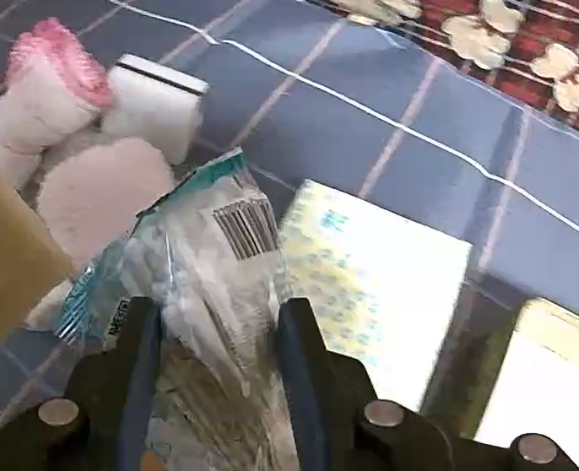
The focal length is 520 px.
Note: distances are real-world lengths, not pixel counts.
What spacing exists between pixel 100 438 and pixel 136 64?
0.266 metres

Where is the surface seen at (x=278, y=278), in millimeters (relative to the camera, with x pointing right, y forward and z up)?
(-3, 125, -10)

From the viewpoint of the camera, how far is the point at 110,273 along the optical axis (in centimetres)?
12.1

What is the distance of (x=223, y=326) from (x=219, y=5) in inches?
15.10

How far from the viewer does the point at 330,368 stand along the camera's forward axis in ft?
0.319

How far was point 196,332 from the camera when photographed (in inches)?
4.57

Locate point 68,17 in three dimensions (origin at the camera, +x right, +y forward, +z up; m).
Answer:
(-0.193, 0.400, 0.192)

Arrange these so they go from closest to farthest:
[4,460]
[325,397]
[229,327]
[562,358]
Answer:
1. [4,460]
2. [325,397]
3. [229,327]
4. [562,358]

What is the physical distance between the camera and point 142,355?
0.321ft

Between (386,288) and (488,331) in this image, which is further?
(488,331)

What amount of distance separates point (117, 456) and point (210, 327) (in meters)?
0.048

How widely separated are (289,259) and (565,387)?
0.181 m

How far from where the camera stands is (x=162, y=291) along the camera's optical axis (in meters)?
0.118

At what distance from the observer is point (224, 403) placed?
117 millimetres

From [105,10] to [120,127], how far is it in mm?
182

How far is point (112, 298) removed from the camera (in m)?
0.121

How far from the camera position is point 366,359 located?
0.706 ft

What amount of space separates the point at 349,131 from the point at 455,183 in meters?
0.085

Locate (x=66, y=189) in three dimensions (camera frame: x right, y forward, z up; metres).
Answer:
(-0.117, 0.254, 0.023)

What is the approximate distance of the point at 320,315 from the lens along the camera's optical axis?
0.224 m

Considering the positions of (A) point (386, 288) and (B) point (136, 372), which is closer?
(B) point (136, 372)

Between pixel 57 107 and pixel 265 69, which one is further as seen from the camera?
pixel 265 69

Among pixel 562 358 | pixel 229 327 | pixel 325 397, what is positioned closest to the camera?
pixel 325 397
